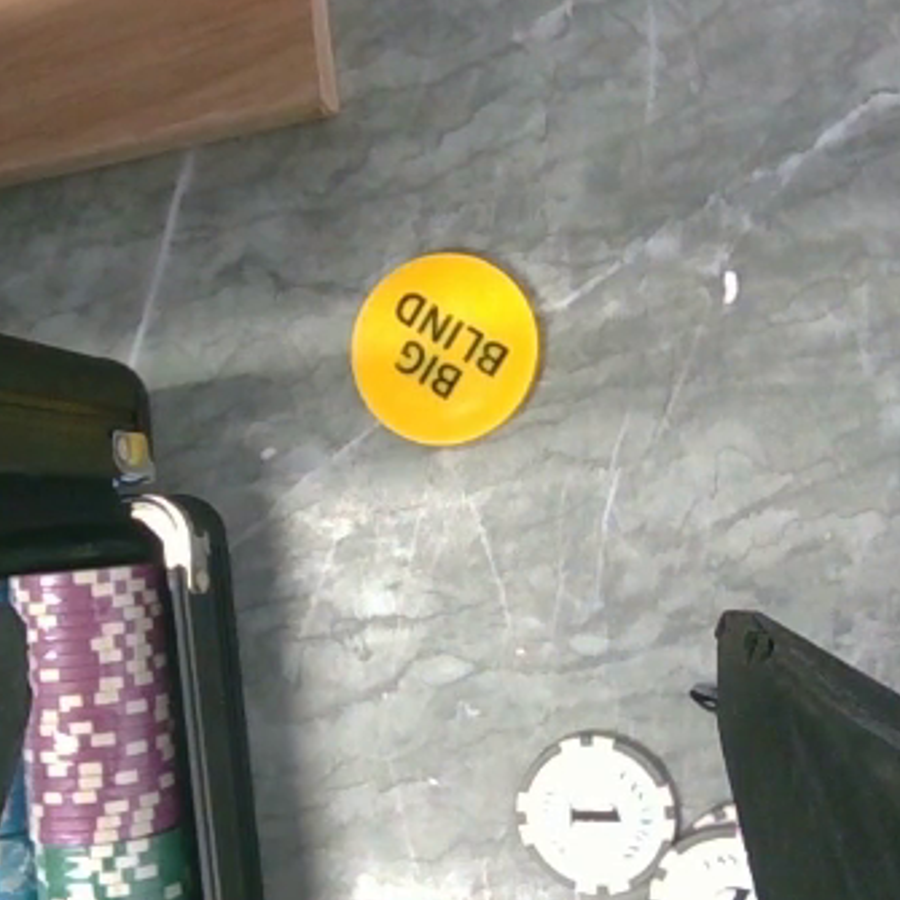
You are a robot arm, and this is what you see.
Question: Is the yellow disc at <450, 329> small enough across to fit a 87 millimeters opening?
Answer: yes

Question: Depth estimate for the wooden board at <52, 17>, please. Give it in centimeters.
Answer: roughly 33.0 centimeters

